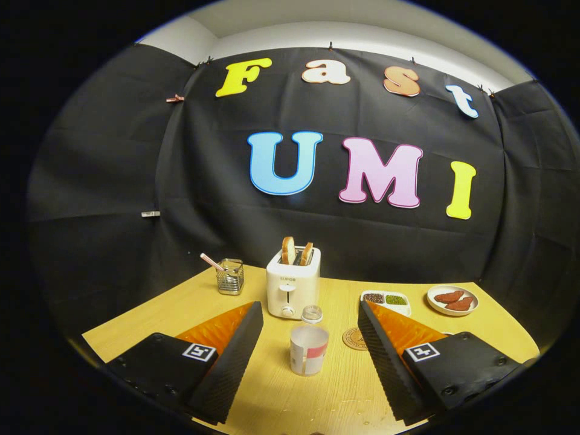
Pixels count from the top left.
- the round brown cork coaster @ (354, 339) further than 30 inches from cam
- no
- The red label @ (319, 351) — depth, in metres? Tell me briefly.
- The camera sees the red label @ (319, 351) at a depth of 0.218 metres.
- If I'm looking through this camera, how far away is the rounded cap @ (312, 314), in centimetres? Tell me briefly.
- From where the picture was taken, the rounded cap @ (312, 314) is about 23.5 centimetres away.
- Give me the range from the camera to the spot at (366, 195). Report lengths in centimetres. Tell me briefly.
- The distance from the camera to the spot at (366, 195) is 73.3 centimetres.
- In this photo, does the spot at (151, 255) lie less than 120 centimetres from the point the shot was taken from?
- yes
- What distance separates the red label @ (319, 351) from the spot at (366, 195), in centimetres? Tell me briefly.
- The distance of the red label @ (319, 351) from the spot at (366, 195) is about 66.2 centimetres.
